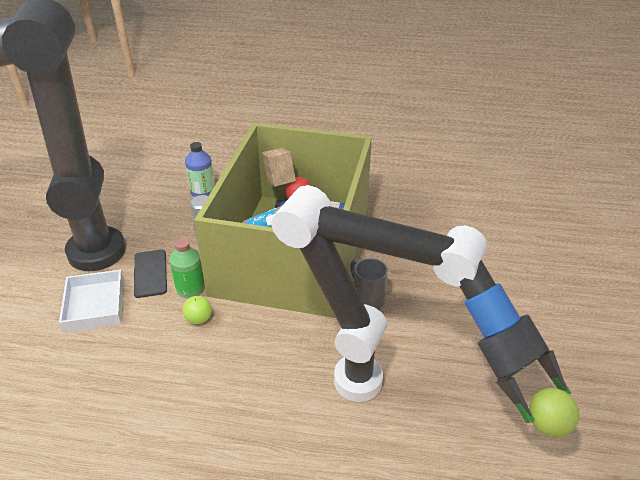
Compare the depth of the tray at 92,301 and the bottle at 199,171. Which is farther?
The bottle is deeper.
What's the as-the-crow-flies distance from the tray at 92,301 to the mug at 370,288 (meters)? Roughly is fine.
0.6 meters
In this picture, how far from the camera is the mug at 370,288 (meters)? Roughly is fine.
I'd say 1.3 meters.
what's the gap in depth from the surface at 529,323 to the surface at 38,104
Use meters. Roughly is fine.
0.2 meters.
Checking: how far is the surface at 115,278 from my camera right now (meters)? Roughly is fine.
The depth is 1.4 meters.
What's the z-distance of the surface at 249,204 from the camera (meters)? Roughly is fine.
The surface at 249,204 sits about 1.6 meters away.
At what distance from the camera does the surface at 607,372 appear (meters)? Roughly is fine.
Depth: 1.2 meters.
